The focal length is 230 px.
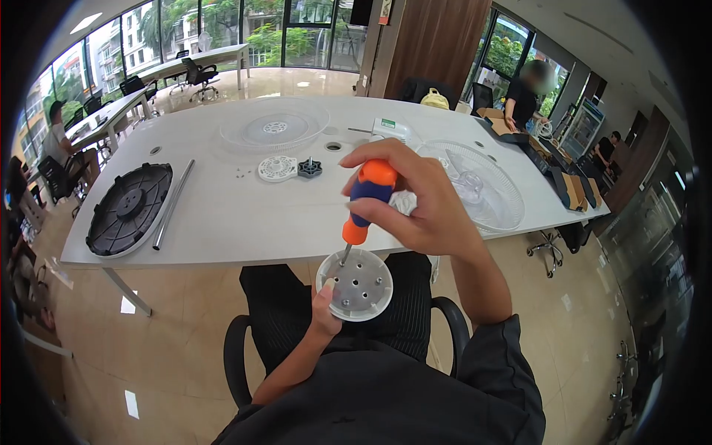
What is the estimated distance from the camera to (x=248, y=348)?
17.82 inches

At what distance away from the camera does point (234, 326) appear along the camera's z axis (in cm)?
47.6

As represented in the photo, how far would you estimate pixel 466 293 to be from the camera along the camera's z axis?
287 millimetres

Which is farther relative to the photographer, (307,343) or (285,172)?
(285,172)

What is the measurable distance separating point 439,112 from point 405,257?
1.09 metres

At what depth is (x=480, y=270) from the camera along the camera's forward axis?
0.23 meters

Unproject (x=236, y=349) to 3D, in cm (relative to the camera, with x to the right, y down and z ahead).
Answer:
(-27.6, 29.6, 42.7)

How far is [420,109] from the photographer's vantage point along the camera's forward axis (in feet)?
4.16

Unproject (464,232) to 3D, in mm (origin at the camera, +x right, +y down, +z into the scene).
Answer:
(100, 8, 188)

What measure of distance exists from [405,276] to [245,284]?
476 millimetres

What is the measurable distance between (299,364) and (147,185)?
0.77m

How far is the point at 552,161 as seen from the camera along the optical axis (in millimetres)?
1292

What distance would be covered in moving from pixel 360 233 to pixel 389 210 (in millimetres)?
72

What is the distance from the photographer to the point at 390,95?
2.05m

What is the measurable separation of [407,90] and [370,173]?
1546 mm

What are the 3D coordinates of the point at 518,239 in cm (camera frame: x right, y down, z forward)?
(168.5, 15.7, 187.4)

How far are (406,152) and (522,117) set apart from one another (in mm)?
2087

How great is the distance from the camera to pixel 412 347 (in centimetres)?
50.0

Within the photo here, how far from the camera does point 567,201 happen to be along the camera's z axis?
0.92 meters
